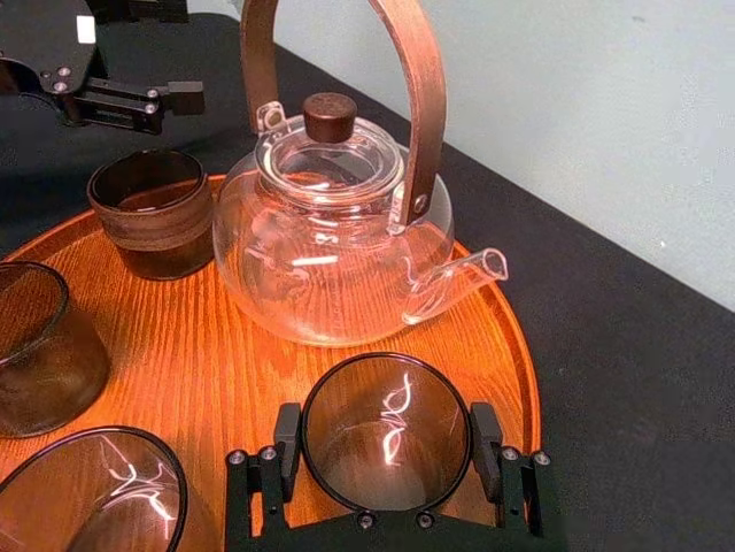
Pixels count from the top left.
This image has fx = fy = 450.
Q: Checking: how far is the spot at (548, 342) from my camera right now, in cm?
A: About 28.4cm
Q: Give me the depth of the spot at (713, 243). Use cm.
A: About 30.7cm
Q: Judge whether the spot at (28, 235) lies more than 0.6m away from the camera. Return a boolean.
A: False
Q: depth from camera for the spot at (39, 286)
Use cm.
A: About 23.4cm
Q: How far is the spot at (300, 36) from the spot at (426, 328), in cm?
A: About 48.0cm
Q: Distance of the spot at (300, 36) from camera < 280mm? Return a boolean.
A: False
